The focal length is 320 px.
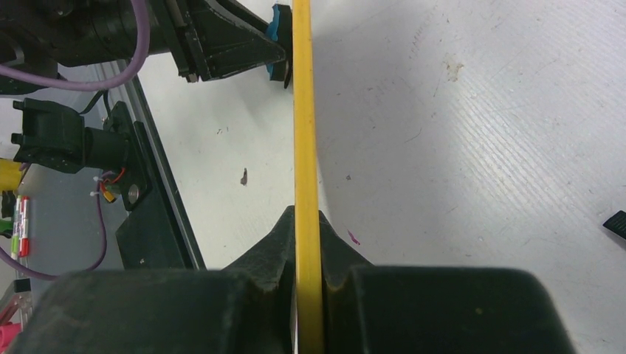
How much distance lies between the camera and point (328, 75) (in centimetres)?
33.1

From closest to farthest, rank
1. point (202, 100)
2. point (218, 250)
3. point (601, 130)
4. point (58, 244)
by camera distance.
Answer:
1. point (601, 130)
2. point (218, 250)
3. point (202, 100)
4. point (58, 244)

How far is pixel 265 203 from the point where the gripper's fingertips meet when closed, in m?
0.215

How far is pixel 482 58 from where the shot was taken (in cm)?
25.1

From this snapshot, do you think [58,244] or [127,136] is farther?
[58,244]

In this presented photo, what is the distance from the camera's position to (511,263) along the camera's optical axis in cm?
22.5

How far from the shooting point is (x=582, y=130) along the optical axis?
0.211 metres

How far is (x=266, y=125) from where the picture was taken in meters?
0.372

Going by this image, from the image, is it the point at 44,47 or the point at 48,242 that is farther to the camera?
the point at 48,242

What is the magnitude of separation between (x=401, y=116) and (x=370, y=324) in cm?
27.0

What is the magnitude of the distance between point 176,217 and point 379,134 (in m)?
0.319

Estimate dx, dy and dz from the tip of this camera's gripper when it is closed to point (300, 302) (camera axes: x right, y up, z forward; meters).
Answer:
(0.001, -0.010, -0.077)

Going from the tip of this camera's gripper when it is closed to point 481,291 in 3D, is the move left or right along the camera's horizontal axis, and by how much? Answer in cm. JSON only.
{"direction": "right", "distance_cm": 2.0}

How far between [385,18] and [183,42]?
0.187m

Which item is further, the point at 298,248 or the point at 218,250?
the point at 218,250

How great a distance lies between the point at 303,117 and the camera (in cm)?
9.0

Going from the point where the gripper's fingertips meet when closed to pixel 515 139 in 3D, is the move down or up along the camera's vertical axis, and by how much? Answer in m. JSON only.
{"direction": "up", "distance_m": 0.045}

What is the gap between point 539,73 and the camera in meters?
0.229

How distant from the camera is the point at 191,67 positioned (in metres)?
0.293

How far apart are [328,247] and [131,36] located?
27.8 cm

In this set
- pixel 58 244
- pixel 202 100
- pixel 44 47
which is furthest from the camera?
pixel 58 244

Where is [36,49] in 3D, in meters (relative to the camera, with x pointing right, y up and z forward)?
(-0.232, 0.108, 0.268)

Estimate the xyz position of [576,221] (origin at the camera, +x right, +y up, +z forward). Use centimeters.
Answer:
(17.5, -3.0, 20.8)

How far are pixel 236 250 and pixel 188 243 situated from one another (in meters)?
0.098

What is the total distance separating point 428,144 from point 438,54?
0.253ft

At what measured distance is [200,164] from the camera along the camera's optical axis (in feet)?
1.413

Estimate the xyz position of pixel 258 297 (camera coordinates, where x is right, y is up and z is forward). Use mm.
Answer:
(-7, -16, 43)
